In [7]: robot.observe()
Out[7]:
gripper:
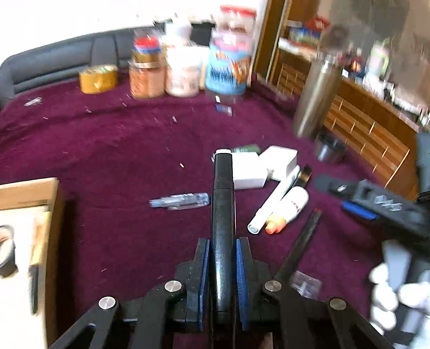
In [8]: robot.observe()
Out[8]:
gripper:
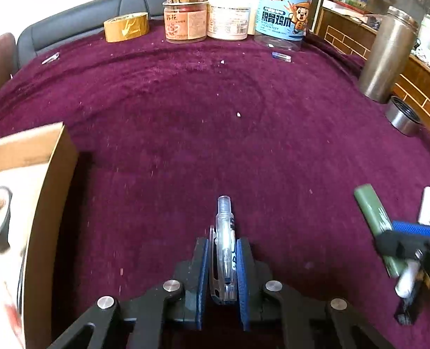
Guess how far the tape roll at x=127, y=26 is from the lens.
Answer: 35.9 cm
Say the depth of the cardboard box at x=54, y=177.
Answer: 12.2 cm
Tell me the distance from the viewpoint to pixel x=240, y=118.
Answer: 20.6 cm
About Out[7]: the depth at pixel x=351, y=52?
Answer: 84.4 cm
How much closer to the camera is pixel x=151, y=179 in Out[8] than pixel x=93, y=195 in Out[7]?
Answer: 7.7 cm
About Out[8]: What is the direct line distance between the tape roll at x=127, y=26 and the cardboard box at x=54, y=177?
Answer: 41.2 cm
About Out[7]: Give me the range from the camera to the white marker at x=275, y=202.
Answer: 24.1 cm
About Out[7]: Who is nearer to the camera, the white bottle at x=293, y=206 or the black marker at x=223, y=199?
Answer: the black marker
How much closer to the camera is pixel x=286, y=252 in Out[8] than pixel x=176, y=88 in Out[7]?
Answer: 33.7 cm
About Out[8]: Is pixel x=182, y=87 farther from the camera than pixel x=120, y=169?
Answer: yes
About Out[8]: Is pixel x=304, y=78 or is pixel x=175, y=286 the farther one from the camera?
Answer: pixel x=304, y=78
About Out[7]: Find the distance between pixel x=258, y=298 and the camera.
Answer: 7.1 cm
